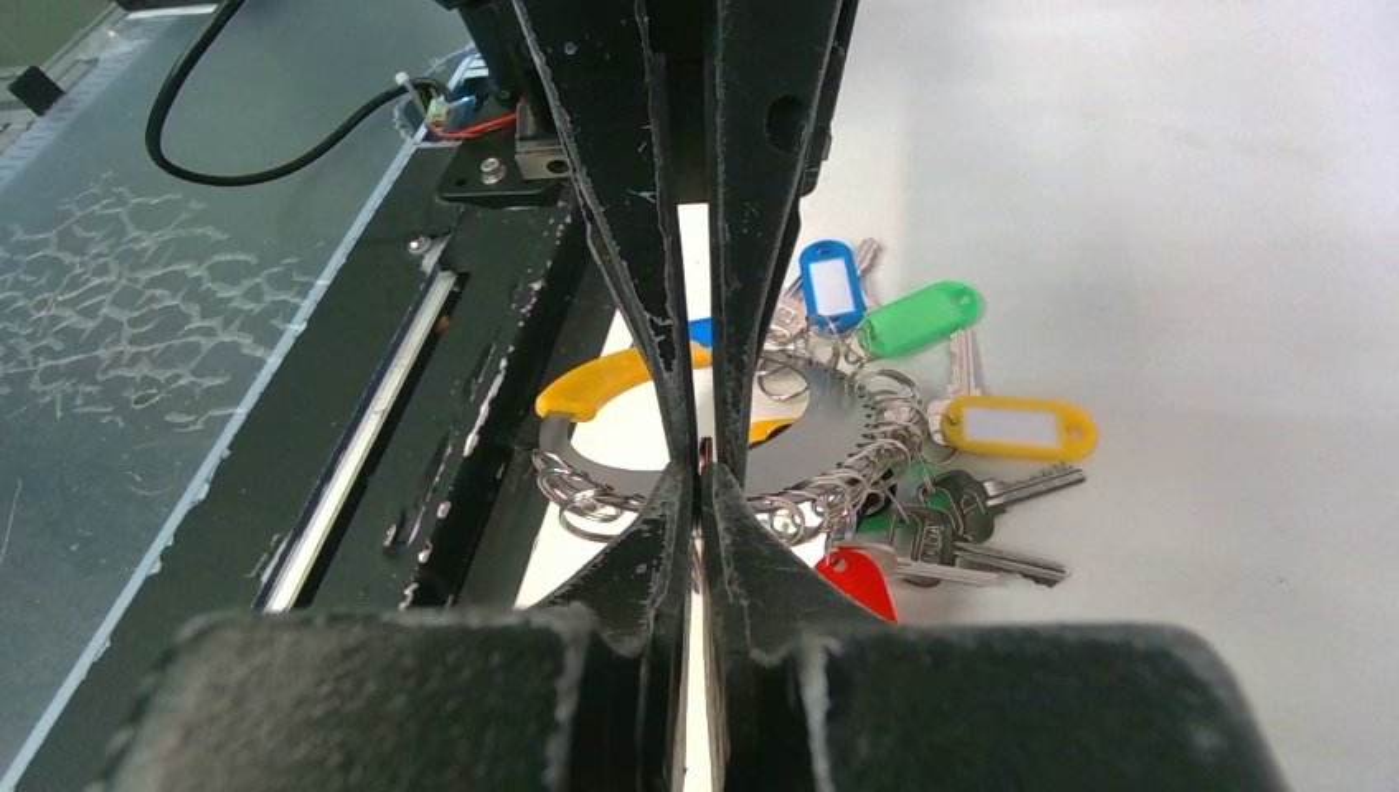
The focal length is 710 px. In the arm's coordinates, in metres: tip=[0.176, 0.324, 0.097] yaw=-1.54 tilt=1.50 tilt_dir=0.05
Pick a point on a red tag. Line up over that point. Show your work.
Red tag: at (847, 568)
Spot straight below the gripper: (769, 613)
Offset right in the image ≈ 0.026 m
Offset up in the image ≈ 0.003 m
Image right, in the arm's axes = (cos(yaw), sin(yaw)) = (cos(-1.54), sin(-1.54)) = (0.031, -1.000)
Image up, in the arm's axes = (-sin(yaw), cos(yaw)) = (1.000, 0.031)
Move = offset right * image right + offset up * image up = 0.026 * (0.031, -1.000) + 0.003 * (1.000, 0.031) = (0.004, -0.026) m
Target = tip + move = (0.176, 0.324) + (0.004, -0.026) = (0.180, 0.298) m
Length of the move = sqrt(0.004^2 + (-0.026)^2) = 0.026 m
Already lined up (within 0.02 m)? 0.026 >= 0.02, so no
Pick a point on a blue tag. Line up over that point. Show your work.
Blue tag: at (829, 256)
Spot straight below the gripper: (769, 613)
Offset right in the image ≈ 0.033 m
Offset up in the image ≈ 0.134 m
Image right, in the arm's axes = (cos(yaw), sin(yaw)) = (cos(-1.54), sin(-1.54)) = (0.031, -1.000)
Image up, in the arm's axes = (-sin(yaw), cos(yaw)) = (1.000, 0.031)
Move = offset right * image right + offset up * image up = 0.033 * (0.031, -1.000) + 0.134 * (1.000, 0.031) = (0.135, -0.029) m
Target = tip + move = (0.176, 0.324) + (0.135, -0.029) = (0.311, 0.295) m
Length of the move = sqrt(0.135^2 + (-0.029)^2) = 0.138 m
Already lined up (within 0.02 m)? 0.138 >= 0.02, so no
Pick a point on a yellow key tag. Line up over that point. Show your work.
Yellow key tag: at (993, 424)
Spot straight below the gripper: (769, 613)
Offset right in the image ≈ 0.080 m
Offset up in the image ≈ 0.058 m
Image right, in the arm's axes = (cos(yaw), sin(yaw)) = (cos(-1.54), sin(-1.54)) = (0.031, -1.000)
Image up, in the arm's axes = (-sin(yaw), cos(yaw)) = (1.000, 0.031)
Move = offset right * image right + offset up * image up = 0.080 * (0.031, -1.000) + 0.058 * (1.000, 0.031) = (0.060, -0.078) m
Target = tip + move = (0.176, 0.324) + (0.060, -0.078) = (0.236, 0.246) m
Length of the move = sqrt(0.060^2 + (-0.078)^2) = 0.098 m
Already lined up (within 0.02 m)? 0.098 >= 0.02, so no
